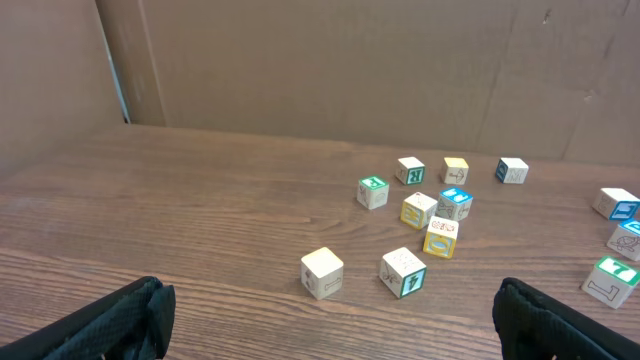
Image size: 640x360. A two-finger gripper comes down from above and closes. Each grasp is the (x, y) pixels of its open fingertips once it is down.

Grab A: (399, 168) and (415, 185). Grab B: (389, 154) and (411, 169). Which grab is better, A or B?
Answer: A

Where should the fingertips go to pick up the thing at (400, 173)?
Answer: [[388, 173], [429, 179]]

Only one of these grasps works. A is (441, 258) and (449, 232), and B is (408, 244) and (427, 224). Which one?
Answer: A

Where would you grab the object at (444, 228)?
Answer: [[416, 236], [463, 249]]

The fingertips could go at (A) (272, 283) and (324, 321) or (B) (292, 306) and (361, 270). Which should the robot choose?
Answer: B

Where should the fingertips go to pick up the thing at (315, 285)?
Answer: [[295, 294], [347, 267]]

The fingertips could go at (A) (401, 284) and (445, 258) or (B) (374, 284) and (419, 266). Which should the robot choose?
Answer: B

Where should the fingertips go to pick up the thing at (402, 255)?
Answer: [[384, 294], [430, 278]]

